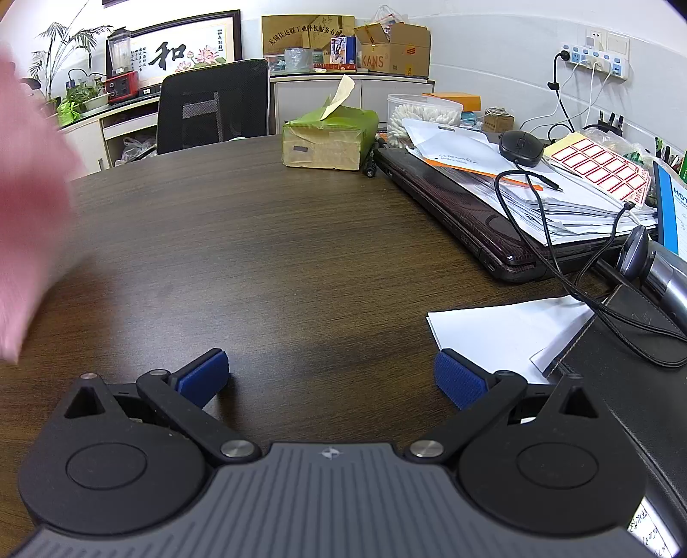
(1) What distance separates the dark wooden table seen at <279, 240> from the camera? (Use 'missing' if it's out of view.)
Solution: Roughly 10 in
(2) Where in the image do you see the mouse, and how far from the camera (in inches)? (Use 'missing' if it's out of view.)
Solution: <521, 148>, 12 in
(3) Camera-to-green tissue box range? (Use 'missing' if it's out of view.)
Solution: Roughly 13 in
